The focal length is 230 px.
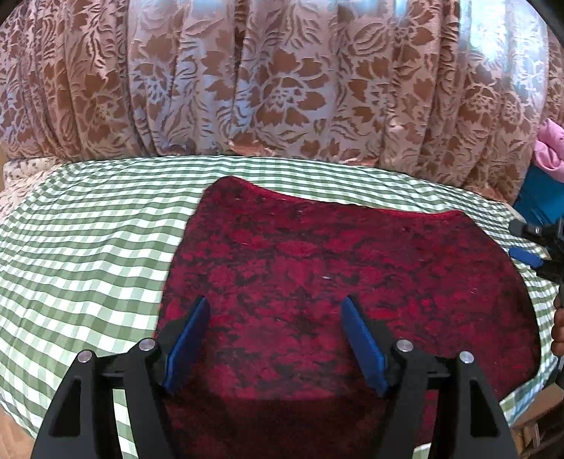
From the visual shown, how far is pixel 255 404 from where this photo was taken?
3.57 inches

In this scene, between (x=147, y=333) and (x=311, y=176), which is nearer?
(x=147, y=333)

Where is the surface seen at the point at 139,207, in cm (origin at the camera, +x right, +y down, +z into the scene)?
(-21.9, -3.6, 31.0)

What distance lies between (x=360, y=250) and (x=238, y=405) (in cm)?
14.2

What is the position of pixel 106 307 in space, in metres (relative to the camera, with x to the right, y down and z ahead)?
(-0.169, 0.074, 0.168)

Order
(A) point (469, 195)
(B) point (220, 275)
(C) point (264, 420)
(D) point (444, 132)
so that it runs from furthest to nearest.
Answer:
(A) point (469, 195) → (D) point (444, 132) → (B) point (220, 275) → (C) point (264, 420)

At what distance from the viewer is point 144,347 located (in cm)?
6.5

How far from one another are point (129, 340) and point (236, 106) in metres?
0.462

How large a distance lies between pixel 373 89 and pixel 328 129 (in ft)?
0.492

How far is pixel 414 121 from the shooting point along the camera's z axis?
425 millimetres

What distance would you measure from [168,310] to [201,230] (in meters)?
0.072

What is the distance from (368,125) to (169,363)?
574 mm

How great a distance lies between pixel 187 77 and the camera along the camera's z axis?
36.6cm

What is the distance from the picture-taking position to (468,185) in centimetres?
58.5

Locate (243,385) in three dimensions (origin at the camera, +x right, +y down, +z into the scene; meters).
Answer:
(-0.019, 0.079, 0.098)

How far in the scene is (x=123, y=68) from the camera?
0.333m

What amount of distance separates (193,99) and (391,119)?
448mm

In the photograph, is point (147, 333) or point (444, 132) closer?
point (147, 333)

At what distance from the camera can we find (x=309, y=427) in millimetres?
82

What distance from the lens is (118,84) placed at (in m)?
0.348

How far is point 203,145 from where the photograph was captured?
1.663ft

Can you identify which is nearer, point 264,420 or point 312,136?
point 264,420

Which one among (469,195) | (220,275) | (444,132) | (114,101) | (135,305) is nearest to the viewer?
(220,275)
